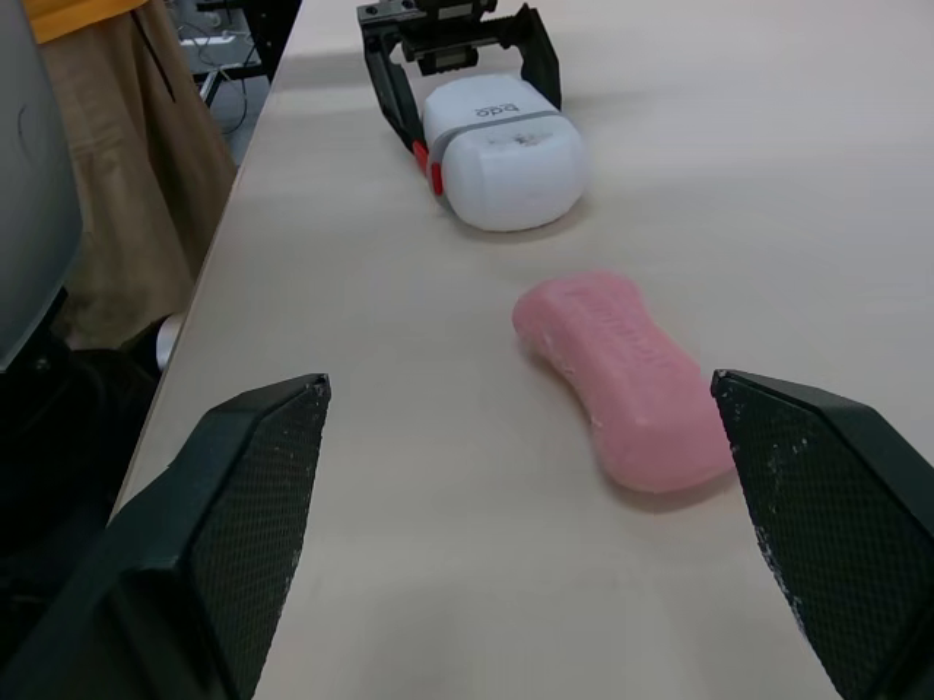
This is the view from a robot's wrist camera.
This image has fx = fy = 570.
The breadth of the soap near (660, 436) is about 4 cm.
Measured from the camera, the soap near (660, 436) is 15 cm away.
